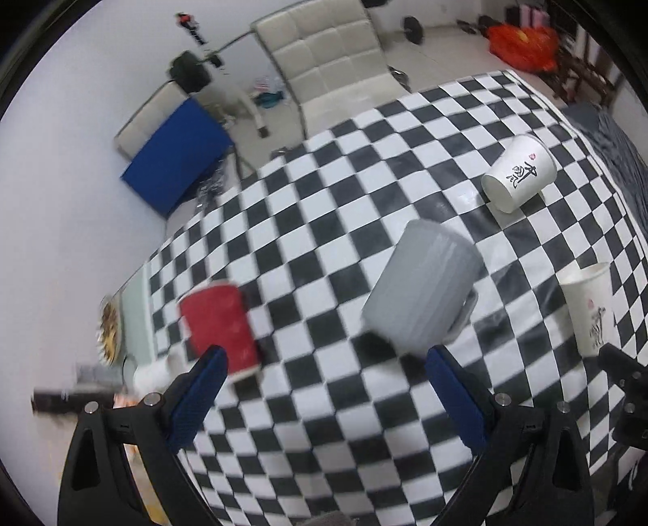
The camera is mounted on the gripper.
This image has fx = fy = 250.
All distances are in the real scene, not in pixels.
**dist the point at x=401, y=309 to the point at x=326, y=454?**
Looks like 21.2 centimetres.

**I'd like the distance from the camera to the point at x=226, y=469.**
I'd say 28.6 centimetres.

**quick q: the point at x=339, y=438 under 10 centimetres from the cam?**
no

